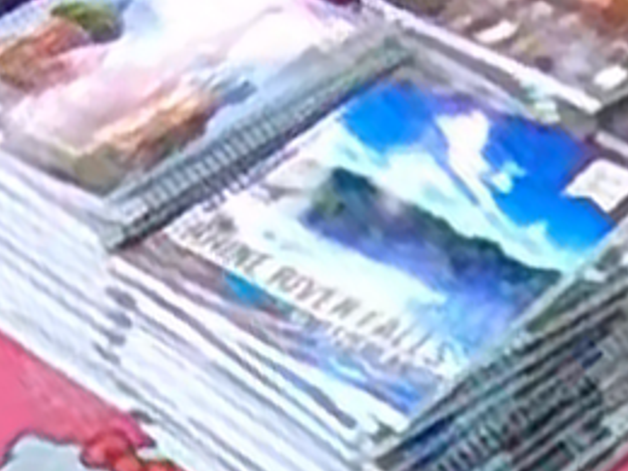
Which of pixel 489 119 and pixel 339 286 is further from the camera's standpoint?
pixel 489 119

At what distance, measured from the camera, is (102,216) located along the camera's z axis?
82.5cm

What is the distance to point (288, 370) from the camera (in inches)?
29.20

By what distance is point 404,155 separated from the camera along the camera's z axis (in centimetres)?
85.7

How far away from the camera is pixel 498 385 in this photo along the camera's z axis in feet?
2.548

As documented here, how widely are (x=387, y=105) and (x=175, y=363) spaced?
0.568 feet

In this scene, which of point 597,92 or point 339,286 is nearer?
point 339,286

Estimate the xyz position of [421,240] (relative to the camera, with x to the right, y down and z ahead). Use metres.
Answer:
(0.045, 0.002, 0.803)

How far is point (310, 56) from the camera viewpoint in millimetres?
908

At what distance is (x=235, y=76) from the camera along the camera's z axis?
888 millimetres

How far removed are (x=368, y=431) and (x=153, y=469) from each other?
0.148 m

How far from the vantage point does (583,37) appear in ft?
3.021

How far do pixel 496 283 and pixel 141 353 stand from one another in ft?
0.507

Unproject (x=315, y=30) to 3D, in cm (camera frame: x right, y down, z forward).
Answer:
(0.0, -10.0, 92.6)

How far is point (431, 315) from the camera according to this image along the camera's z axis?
762 mm

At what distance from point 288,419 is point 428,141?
0.555 feet

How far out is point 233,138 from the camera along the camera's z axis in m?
0.853

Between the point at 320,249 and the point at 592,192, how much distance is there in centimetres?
13.1

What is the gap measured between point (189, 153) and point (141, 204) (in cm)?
3.4

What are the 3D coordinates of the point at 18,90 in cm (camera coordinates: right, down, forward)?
(-13.7, -6.8, 86.9)
